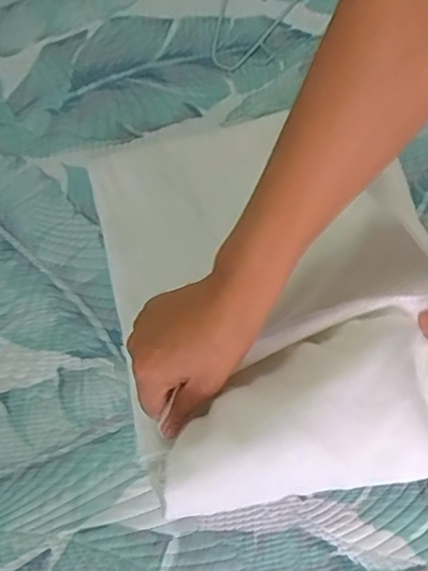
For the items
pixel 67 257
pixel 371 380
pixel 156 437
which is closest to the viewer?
pixel 371 380

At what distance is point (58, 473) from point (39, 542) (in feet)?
0.18

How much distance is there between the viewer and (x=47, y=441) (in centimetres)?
46.7

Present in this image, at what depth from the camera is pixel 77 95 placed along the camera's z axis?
0.62 m

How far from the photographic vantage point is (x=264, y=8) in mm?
666

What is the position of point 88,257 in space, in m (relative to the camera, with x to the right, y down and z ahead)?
(-0.122, -0.026, 0.542)

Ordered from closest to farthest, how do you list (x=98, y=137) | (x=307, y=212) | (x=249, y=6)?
(x=307, y=212) → (x=98, y=137) → (x=249, y=6)

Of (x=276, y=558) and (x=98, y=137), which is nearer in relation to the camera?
(x=276, y=558)

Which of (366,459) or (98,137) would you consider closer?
(366,459)

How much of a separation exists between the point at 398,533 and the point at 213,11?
59.4 cm

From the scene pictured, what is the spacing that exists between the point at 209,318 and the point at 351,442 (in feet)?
0.41

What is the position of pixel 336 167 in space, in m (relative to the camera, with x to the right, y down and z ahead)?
(0.068, -0.065, 0.307)

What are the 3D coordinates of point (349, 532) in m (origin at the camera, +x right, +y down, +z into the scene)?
(0.110, 0.200, 0.420)

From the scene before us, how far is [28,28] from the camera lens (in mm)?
662

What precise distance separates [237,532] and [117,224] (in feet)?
0.99

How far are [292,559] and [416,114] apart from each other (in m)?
0.34

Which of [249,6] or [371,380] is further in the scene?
[249,6]

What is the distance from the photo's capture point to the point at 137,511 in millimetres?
437

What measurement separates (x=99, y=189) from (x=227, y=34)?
25.9 centimetres

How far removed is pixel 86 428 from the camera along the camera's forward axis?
18.44 inches

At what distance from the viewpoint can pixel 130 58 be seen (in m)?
0.64

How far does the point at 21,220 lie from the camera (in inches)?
22.02

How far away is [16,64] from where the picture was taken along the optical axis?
64.6 centimetres
